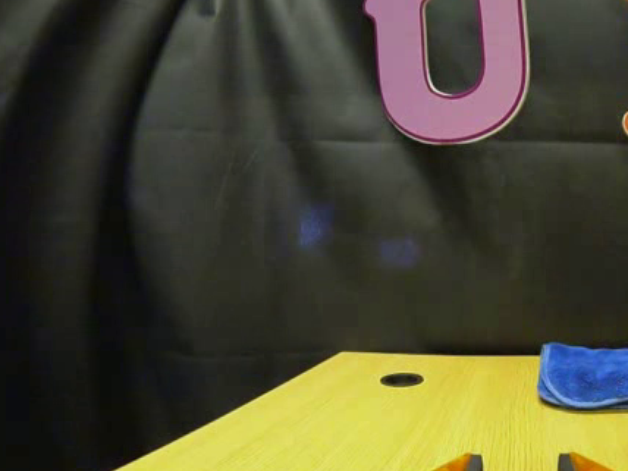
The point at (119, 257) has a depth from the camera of 70.9cm.
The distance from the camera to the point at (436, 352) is 66.9cm.
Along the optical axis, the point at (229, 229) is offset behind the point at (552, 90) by 17.8cm.
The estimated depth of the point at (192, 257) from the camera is 71.8cm.
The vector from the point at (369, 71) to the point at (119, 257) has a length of 50.1cm.
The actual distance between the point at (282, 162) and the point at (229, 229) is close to 14.1cm.
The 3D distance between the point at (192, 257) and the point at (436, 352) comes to 40.8cm.
